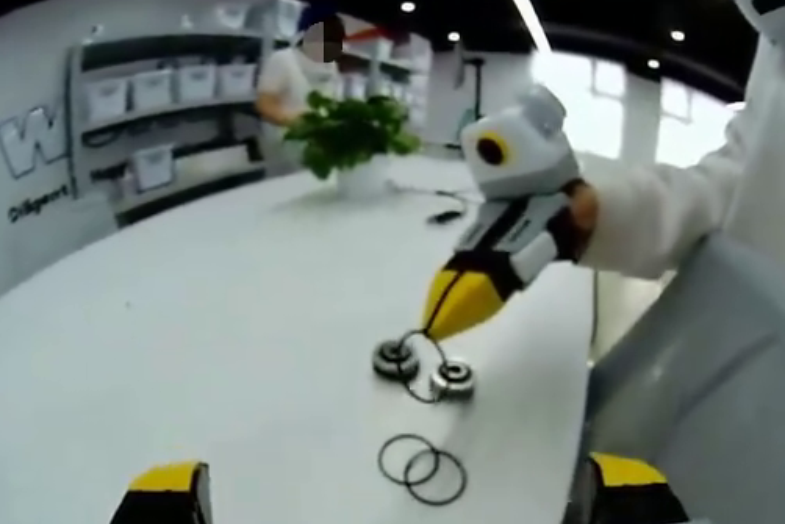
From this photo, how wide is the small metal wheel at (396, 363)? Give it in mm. 40
